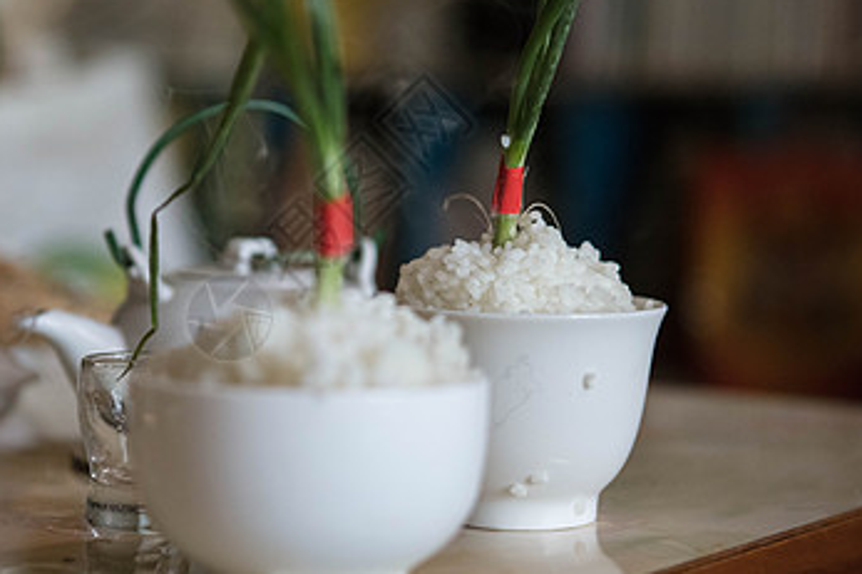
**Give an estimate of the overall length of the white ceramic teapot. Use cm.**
Roughly 14 centimetres

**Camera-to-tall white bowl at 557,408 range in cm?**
Roughly 85 centimetres

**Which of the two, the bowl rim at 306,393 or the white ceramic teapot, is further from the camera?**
The white ceramic teapot

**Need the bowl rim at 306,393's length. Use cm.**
Roughly 11 centimetres

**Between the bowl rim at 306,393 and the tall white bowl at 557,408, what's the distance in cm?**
Roughly 16 centimetres

